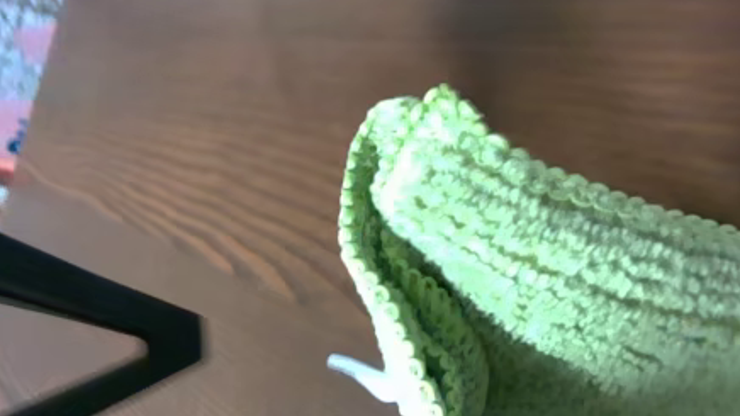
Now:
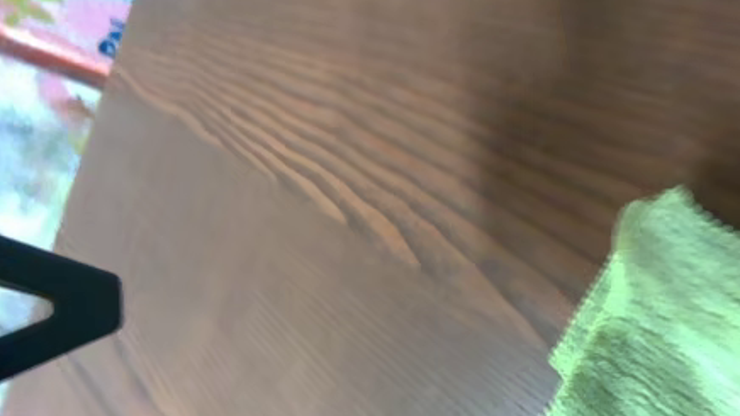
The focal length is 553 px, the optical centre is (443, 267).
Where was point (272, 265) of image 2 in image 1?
hidden
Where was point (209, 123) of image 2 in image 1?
[110, 201]
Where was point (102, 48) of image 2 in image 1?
[12, 147]
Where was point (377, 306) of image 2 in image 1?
[263, 341]
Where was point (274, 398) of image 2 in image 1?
out of view
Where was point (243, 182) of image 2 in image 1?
[142, 250]
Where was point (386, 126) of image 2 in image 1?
[260, 181]
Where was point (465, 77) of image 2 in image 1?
[320, 130]
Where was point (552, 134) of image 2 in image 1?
hidden
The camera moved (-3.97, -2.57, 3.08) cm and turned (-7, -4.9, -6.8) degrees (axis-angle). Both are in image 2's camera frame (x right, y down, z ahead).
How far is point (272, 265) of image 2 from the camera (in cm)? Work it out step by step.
In image 1: hidden, so can't triangulate
Depth by eye ≈ 33.0 cm
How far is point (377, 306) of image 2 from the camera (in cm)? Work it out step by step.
In image 1: (263, 341)
Lens distortion: small
Corrected for the turn = (263, 341) rotated by (7, 4.9, 6.8) degrees = (312, 254)
Shift in x = 312 - 377 = -65 px
Pixels from centre = 312 - 443 = -131 px
Depth = (focal length · move right - pixels from centre · move ahead) / shift = (553 · (-3.97) - (-131) · 3.08) / (-65) = (-2195.41 - (-403.48)) / (-65) = -1791.93 / (-65) = 27.6 cm
